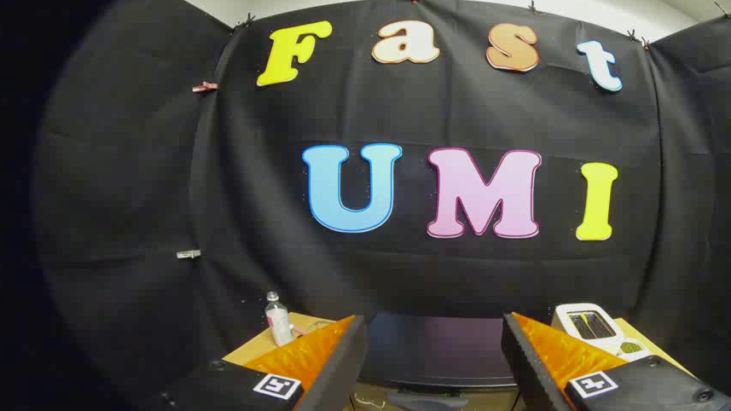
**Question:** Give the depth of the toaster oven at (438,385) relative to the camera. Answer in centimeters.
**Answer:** Around 28.8 centimeters

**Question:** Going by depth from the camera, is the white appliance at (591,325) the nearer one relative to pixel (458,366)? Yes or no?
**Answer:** No

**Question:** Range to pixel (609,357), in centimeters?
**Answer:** Around 6.0 centimeters

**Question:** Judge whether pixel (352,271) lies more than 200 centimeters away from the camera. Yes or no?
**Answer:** No

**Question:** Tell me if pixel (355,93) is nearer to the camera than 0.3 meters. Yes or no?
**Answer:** No

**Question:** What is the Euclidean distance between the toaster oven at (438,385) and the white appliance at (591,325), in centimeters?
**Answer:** Around 38.0 centimeters

